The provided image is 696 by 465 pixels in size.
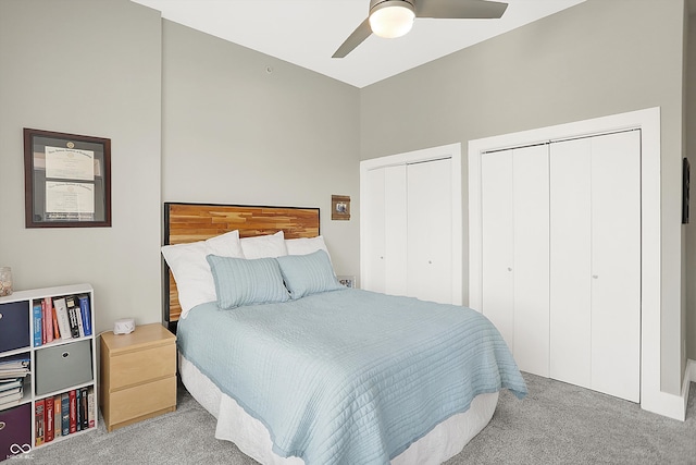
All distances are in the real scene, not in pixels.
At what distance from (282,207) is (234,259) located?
1045 mm

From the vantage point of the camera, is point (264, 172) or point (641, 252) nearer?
point (641, 252)

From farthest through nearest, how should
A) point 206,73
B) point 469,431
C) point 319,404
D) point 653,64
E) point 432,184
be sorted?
point 432,184 → point 206,73 → point 653,64 → point 469,431 → point 319,404

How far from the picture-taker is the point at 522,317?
3.19 m

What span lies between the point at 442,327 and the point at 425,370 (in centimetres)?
35

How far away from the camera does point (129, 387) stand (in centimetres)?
228

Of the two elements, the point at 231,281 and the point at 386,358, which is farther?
the point at 231,281

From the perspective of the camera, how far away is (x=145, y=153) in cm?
275

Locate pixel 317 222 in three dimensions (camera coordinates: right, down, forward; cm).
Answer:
(-34, -11, 399)

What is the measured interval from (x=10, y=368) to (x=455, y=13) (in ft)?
10.4

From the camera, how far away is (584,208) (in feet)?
9.31

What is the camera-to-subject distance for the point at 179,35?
3.00 meters

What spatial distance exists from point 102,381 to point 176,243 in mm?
1074

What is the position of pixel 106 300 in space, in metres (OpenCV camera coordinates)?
(-1.72, 0.48, 2.59)

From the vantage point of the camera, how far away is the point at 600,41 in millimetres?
2705

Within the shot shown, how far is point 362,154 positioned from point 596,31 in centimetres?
250

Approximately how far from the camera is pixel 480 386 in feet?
6.86

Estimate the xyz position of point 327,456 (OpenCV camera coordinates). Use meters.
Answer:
(-0.07, 0.83, 1.36)

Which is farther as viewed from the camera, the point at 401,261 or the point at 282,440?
the point at 401,261

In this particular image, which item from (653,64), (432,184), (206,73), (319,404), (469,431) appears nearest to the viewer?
(319,404)

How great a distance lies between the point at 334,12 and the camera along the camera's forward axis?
2811 millimetres

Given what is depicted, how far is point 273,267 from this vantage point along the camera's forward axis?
2.89 metres

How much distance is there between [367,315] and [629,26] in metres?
2.74
